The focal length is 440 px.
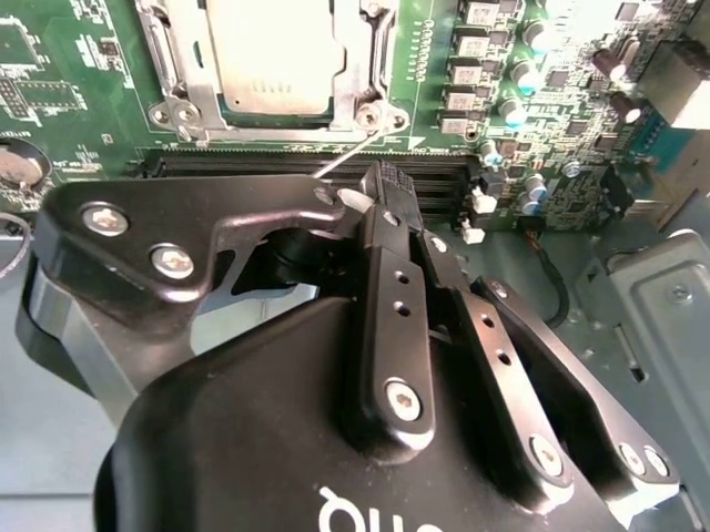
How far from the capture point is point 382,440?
0.208 ft

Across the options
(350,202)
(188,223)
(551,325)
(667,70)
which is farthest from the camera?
(551,325)

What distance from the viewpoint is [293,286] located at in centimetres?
11.5

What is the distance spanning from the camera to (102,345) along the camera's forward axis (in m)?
0.07

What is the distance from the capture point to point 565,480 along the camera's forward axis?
0.229ft

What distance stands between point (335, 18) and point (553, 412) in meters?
0.13

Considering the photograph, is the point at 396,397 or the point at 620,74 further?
the point at 620,74

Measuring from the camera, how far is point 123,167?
195mm

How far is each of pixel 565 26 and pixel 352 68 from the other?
0.249 feet

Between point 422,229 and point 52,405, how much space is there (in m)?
0.15

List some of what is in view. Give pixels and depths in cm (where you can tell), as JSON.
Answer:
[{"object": "green motherboard", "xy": [67, 67], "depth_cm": 15.9}, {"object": "cpu", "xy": [272, 55], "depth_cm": 15.0}, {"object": "thin wire lever", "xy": [355, 150]}]

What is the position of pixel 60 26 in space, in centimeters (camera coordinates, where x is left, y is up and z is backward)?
(10.0, 8.2, -14.8)

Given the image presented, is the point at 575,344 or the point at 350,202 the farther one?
the point at 575,344

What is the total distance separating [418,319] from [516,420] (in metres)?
0.03

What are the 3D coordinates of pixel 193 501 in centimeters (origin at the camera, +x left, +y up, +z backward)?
(1.8, -2.7, -4.9)

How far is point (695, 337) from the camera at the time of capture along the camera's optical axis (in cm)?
15.3

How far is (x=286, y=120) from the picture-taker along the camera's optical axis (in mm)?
177

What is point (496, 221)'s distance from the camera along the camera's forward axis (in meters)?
0.23
